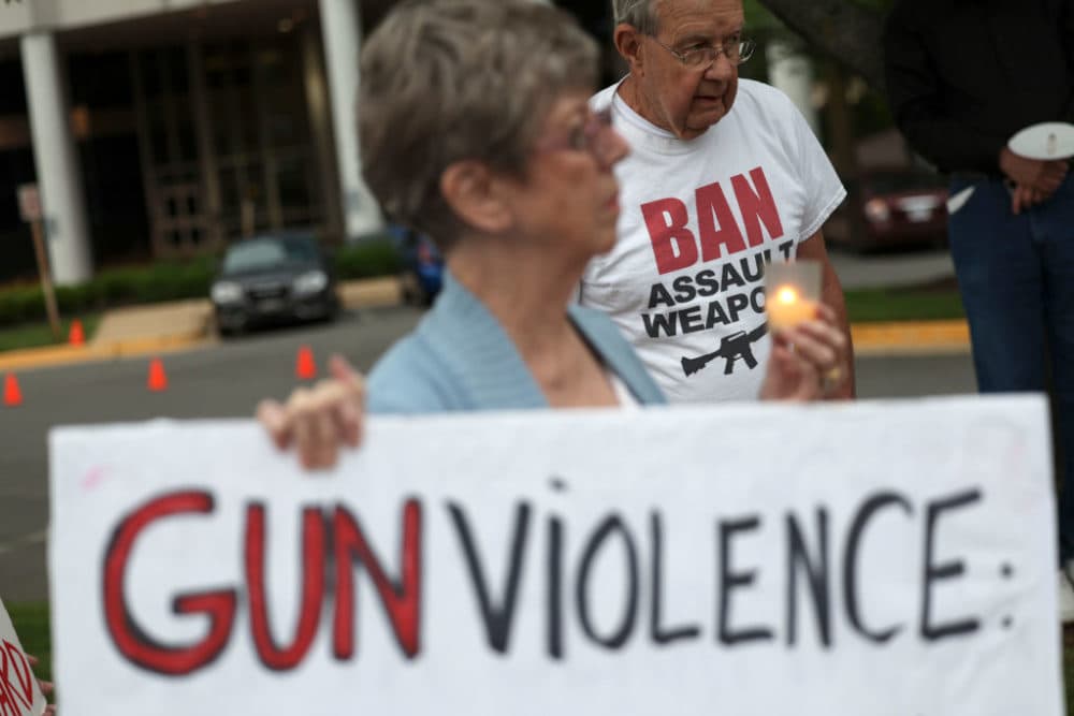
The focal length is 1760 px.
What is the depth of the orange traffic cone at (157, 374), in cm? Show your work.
Endpoints: (156, 358), (157, 391)
Physical size ≈ 33.4 cm
Size in pixels = √((157 - 156)² + (391 - 358)²) = 33 px
Depth = focal length × physical size / size in pixels = 1760 × 33.4 / 33 = 1781.3 cm
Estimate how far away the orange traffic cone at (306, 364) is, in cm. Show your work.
Endpoints: (306, 345), (305, 380)
Physical size ≈ 34.2 cm
Size in pixels = √((306 - 305)² + (380 - 345)²) = 35 px
Depth = focal length × physical size / size in pixels = 1760 × 34.2 / 35 = 1719.8 cm
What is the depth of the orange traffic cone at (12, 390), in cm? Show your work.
Endpoints: (11, 373), (11, 406)
Physical size ≈ 32.4 cm
Size in pixels = 406 - 373 = 33 px
Depth = focal length × physical size / size in pixels = 1760 × 32.4 / 33 = 1728.0 cm
